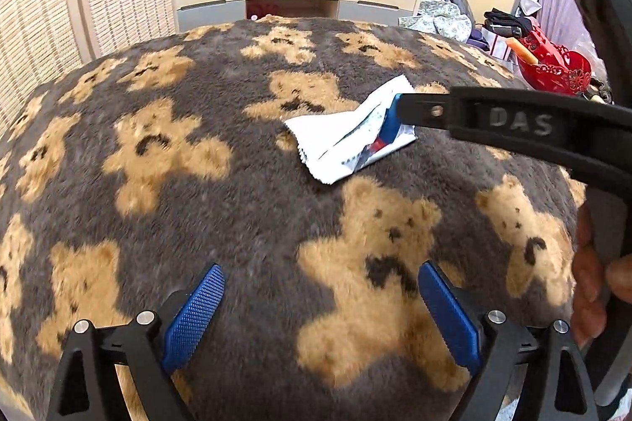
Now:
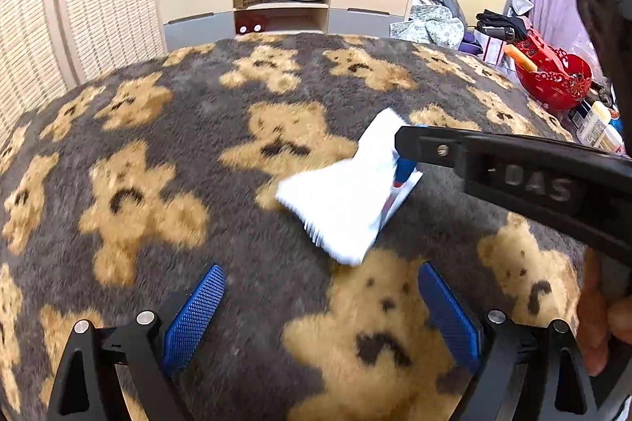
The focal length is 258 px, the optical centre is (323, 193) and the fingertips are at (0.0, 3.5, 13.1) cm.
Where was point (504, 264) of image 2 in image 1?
[499, 215]
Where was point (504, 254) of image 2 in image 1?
[499, 207]
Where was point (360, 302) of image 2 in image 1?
[368, 228]
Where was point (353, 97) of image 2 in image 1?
[363, 71]
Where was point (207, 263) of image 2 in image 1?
[229, 193]
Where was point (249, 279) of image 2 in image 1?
[269, 204]
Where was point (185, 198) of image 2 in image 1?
[210, 141]
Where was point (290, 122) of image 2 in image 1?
[306, 87]
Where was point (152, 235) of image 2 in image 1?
[178, 170]
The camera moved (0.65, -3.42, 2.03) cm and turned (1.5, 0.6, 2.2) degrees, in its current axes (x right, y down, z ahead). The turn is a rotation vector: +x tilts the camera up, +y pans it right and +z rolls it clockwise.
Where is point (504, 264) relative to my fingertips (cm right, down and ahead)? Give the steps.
In image 1: (499, 215)
Lens distortion: too large to triangulate
Depth ≈ 14.6 cm
Right of the camera ≈ 13.0 cm
Down from the camera ≈ 5.1 cm
From the fingertips = (right, down, depth) - fingertips = (13.0, 5.1, 14.6) - (0.0, 3.5, 13.1) = (13.0, 1.6, 1.5) cm
Between the fingers? no
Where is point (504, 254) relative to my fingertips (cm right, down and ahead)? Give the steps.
In image 1: (499, 207)
Lens distortion: too large to triangulate
Depth ≈ 15.1 cm
Right of the camera ≈ 13.3 cm
Down from the camera ≈ 4.5 cm
From the fingertips = (right, down, depth) - fingertips = (13.3, 4.5, 15.1) - (0.0, 3.5, 13.1) = (13.3, 1.0, 2.0) cm
Between the fingers? no
